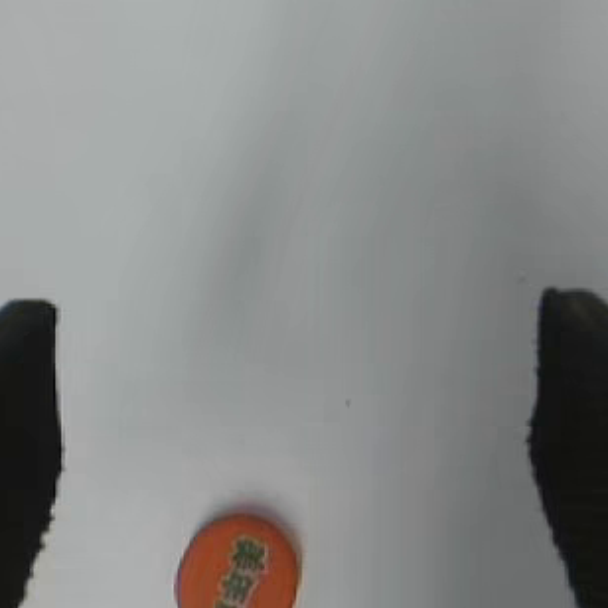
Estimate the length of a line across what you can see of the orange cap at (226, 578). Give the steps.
Actual span ≈ 2.7 cm
Edges: (182, 564), (293, 601)
Span in pixels = √((293 - 182)² + (601 - 564)²) = 117 px
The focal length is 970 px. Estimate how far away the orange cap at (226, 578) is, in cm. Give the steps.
Distance = focal length × actual span / span in pixels = 970 × 2.7 / 117 = 22.4 cm
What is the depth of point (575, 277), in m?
0.258
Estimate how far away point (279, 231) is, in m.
0.259
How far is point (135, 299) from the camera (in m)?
0.255
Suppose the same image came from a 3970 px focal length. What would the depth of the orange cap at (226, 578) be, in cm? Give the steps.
Distance = focal length × actual span / span in pixels = 3970 × 2.7 / 117 = 91.6 cm
